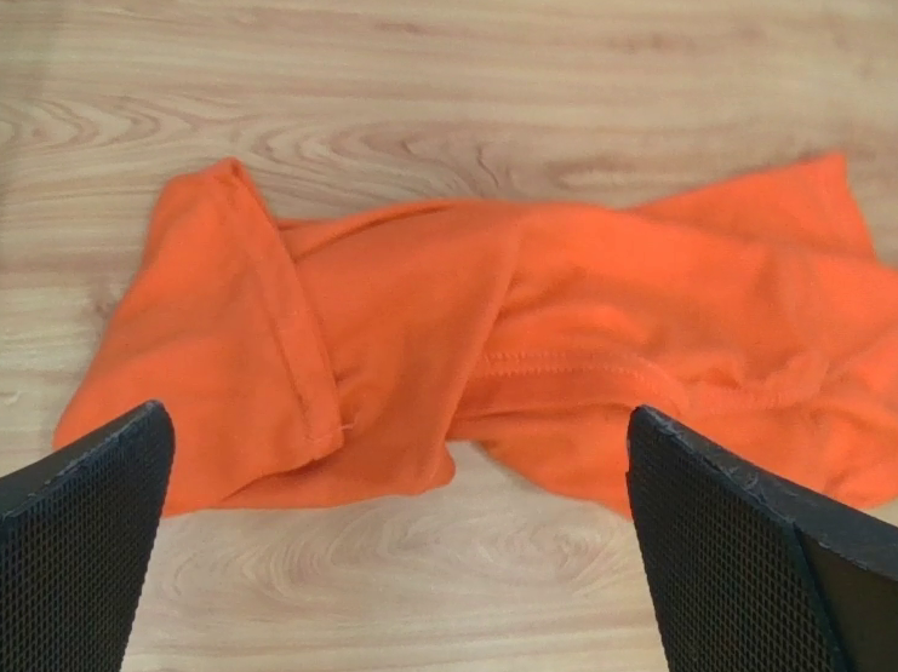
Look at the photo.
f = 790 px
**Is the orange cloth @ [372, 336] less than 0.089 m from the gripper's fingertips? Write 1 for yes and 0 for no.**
0

